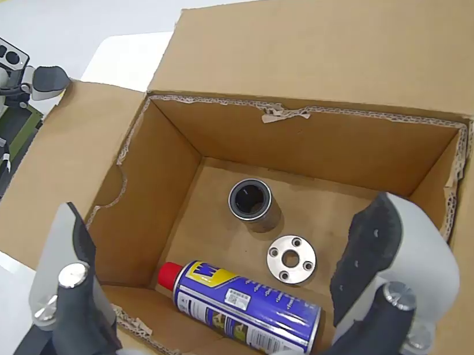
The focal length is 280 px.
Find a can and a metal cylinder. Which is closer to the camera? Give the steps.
Can: pixel (260, 316), depth ≈ 27.5 cm
Metal cylinder: pixel (252, 201), depth ≈ 33.7 cm
Comparison: 27.5 < 33.7
Closer to the camera: can
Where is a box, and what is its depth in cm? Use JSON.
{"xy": [337, 100], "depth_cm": 22.3}
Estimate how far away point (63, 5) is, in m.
2.257
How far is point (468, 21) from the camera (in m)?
0.202
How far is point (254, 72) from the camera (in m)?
0.264
